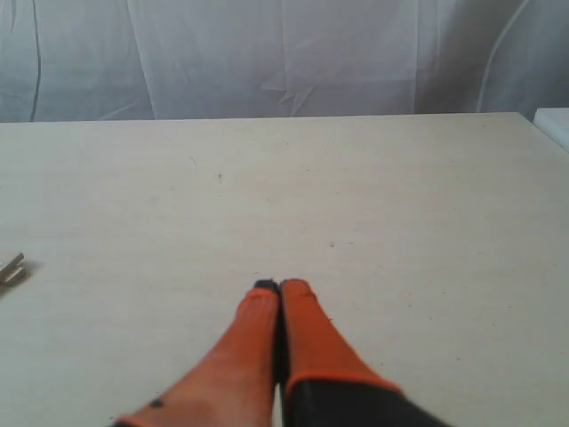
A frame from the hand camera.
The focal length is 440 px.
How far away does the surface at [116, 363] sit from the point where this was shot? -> 32 centimetres
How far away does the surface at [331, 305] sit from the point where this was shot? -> 36 centimetres
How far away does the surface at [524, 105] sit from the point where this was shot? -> 79 centimetres
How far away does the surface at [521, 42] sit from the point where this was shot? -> 73 centimetres
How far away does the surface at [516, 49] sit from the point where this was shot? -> 74 centimetres
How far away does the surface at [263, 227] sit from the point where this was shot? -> 45 centimetres
